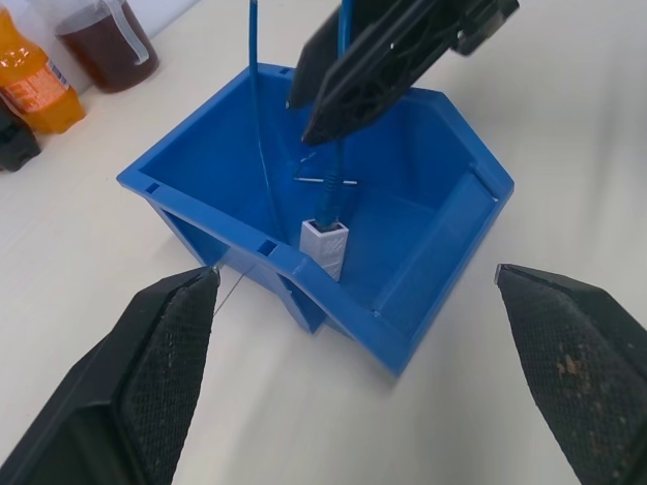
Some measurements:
Measured from the camera, the white coupler @ <325, 246> is 0.210 meters away.
In camera coordinates, the spot at pixel <625, 218> has a depth of 0.228 meters.
Comparing the spot at pixel <444, 20> with the spot at pixel <335, 416>, the nearer to the camera is the spot at pixel <444, 20>.
Between the spot at pixel <207, 112> and the spot at pixel <8, 139>, the one closer to the camera is the spot at pixel <207, 112>.
The spot at pixel <318, 457> is at a depth of 0.185 meters.
The spot at pixel <65, 81> is at a depth of 0.436 meters.
